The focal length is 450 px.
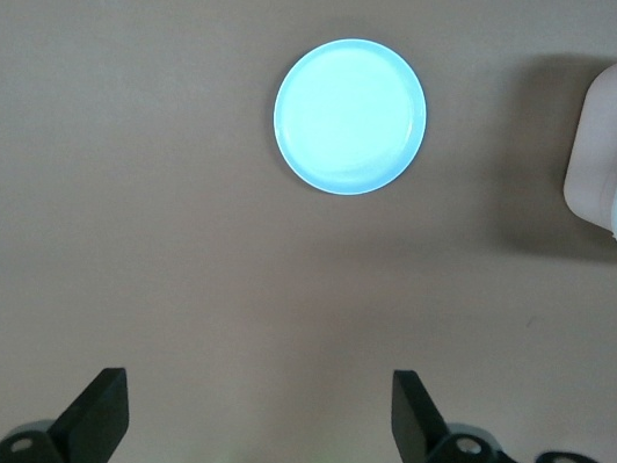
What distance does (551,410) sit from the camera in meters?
0.682

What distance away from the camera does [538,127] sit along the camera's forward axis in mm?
581

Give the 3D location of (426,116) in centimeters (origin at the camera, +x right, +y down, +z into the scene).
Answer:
(14.6, -14.3, 56.2)

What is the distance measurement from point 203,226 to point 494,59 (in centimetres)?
42.3

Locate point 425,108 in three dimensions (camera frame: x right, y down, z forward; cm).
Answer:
(14.1, -15.0, 55.1)

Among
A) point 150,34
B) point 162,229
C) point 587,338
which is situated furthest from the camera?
point 587,338

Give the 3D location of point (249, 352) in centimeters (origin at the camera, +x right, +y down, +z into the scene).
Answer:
(-8.4, 17.1, 63.7)

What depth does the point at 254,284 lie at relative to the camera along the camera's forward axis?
614 millimetres

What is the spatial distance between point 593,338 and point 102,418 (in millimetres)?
710

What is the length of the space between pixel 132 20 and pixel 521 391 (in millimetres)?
731

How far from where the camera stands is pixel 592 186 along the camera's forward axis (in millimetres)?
526

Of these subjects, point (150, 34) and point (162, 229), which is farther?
point (162, 229)

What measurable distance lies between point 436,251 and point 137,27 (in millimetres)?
476

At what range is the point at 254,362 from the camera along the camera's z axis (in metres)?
0.641

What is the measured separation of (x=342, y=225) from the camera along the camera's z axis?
600 mm

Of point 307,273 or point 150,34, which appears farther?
point 307,273

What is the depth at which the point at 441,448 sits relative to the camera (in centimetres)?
10.8

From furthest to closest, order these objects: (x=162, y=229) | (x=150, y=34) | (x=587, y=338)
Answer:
(x=587, y=338) → (x=162, y=229) → (x=150, y=34)

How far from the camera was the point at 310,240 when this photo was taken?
1.978ft

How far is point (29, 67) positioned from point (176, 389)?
0.472 meters

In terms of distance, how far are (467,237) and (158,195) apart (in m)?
0.415

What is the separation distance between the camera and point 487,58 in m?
0.558

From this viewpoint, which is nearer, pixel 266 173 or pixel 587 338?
pixel 266 173
